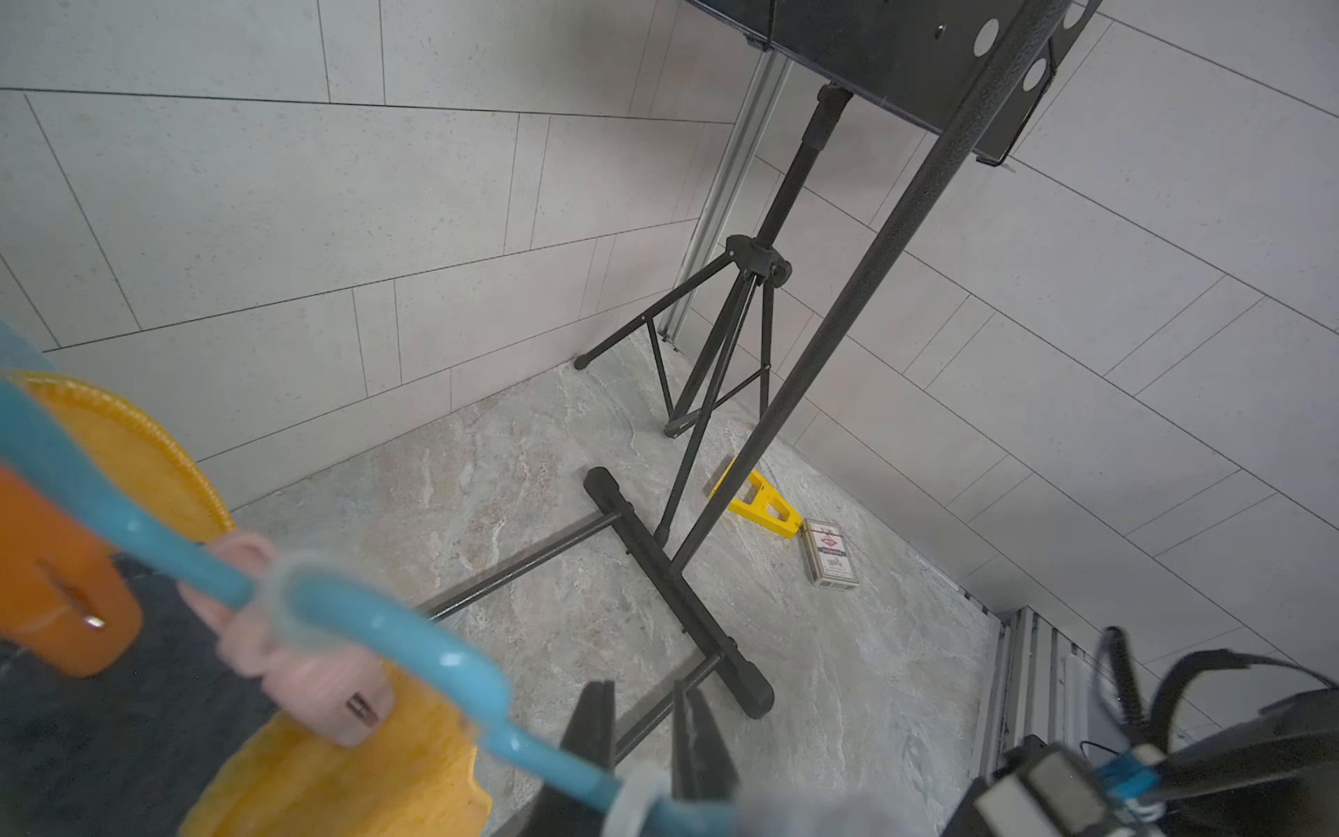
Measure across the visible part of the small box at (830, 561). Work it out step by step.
Real size ≈ 8.7 cm
Endpoints: (823, 522), (836, 587)
Size in the image = √((836 - 823)² + (587 - 522)²) = 66 px
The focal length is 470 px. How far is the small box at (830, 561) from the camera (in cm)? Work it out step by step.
Depth = focal length · real size / size in the image = 470 · 8.7 / 66 = 62.0 cm
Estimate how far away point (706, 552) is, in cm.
58.8
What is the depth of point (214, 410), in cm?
37.9
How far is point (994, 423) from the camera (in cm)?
65.2
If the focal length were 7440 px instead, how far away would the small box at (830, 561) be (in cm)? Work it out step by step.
Depth = focal length · real size / size in the image = 7440 · 8.7 / 66 = 980.7 cm
